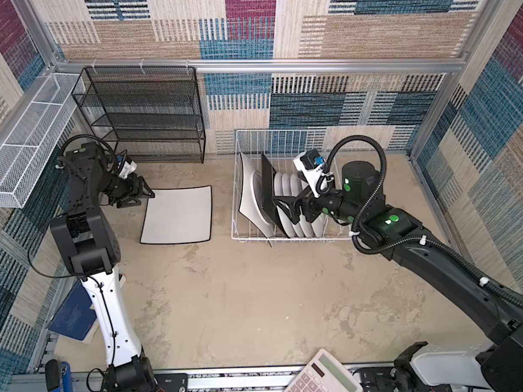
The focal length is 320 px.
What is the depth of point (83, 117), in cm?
110.2
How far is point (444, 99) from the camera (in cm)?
106.4
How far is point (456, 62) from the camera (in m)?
0.951
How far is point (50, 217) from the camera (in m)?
0.933
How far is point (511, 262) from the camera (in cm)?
82.1
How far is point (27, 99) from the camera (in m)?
0.829
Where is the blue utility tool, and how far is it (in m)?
(58, 374), 0.744 m
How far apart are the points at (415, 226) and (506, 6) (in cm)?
69.5
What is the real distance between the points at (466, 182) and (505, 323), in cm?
67.9
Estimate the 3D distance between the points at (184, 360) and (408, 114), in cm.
105.1
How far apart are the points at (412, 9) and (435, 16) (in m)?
0.072
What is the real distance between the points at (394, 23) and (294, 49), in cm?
27.6
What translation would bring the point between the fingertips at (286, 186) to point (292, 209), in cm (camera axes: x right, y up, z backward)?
0.2, -4.6, 9.3
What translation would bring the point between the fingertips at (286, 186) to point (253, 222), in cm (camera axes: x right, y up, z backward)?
-7.4, -9.5, -9.6
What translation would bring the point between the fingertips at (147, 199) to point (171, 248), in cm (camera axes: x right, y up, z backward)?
7.3, -15.0, -0.3
